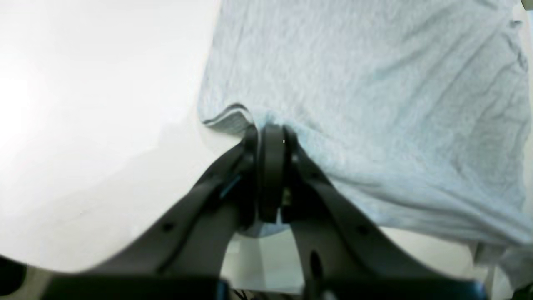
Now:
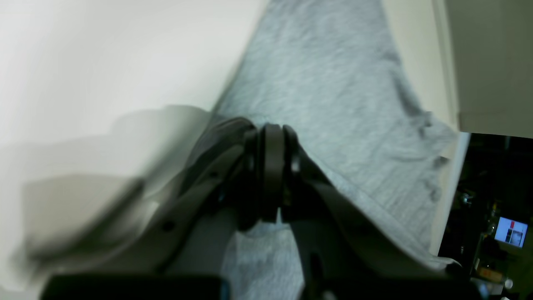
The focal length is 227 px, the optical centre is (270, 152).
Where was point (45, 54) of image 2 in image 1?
out of view
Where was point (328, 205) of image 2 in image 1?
on the gripper
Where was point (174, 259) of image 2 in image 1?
on the gripper
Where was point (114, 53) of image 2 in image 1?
out of view
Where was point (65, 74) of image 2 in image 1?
out of view
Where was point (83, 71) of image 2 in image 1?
out of view
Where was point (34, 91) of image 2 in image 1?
out of view
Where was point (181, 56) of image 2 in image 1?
out of view
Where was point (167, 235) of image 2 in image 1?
on the gripper
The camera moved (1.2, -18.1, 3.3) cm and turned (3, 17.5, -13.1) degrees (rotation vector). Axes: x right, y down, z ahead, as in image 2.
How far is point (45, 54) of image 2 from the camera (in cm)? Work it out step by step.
Same point in image 1: out of view, so can't triangulate
Depth ≈ 10.4 cm
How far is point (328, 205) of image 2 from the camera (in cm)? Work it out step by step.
Same point in image 1: it moves with the camera, so can't triangulate
Depth ≈ 7.1 cm
